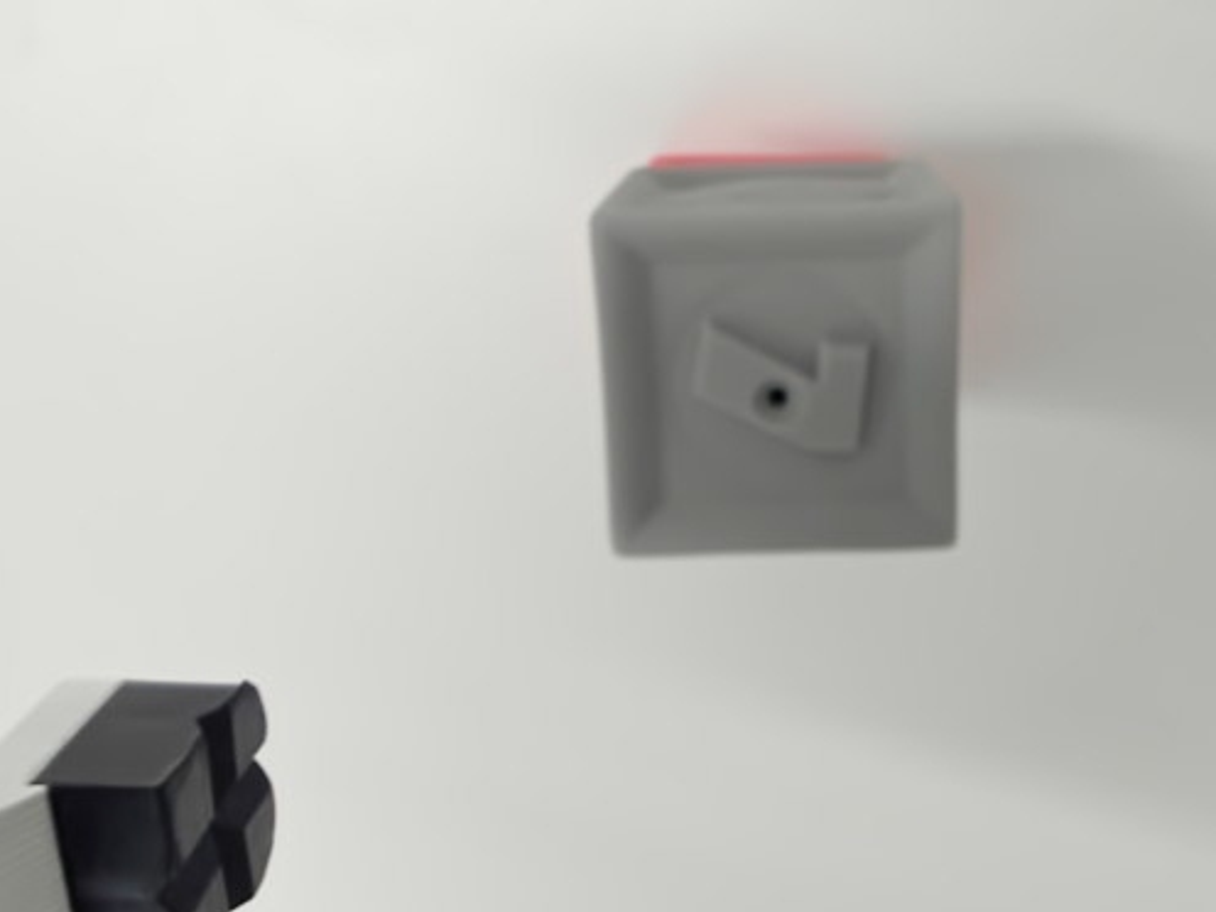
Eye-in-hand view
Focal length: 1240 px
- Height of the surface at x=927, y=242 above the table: 10.1 centimeters
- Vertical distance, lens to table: 28.2 centimeters
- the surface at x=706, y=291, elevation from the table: 10.1 centimeters
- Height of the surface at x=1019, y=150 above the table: 0.0 centimeters
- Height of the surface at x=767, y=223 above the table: 10.1 centimeters
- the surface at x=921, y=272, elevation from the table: 10.0 centimeters
